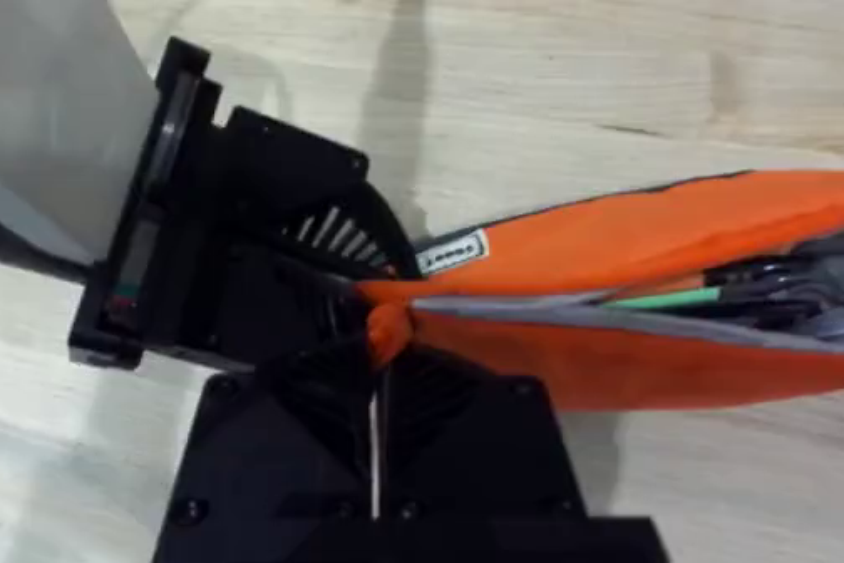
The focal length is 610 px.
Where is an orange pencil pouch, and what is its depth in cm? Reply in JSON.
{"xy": [504, 307], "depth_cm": 23.0}
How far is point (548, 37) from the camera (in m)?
0.333
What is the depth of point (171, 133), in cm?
18.3
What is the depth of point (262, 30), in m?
0.370
